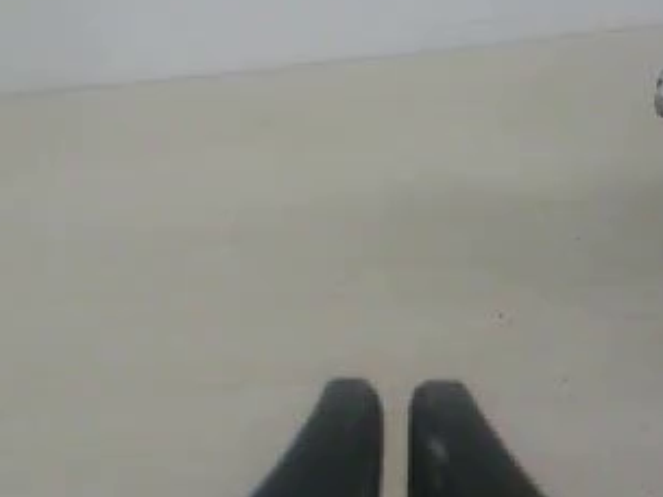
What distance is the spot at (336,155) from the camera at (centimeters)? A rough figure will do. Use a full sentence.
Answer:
The spot at (336,155) lies at roughly 58 centimeters from the camera.
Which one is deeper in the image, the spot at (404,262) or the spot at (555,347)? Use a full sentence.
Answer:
Between the spot at (555,347) and the spot at (404,262), the one lying at greater depth is the spot at (404,262).
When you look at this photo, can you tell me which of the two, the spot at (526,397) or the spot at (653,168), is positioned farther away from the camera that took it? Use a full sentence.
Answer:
Depth comparison of the spot at (526,397) and the spot at (653,168): the farther is the spot at (653,168).
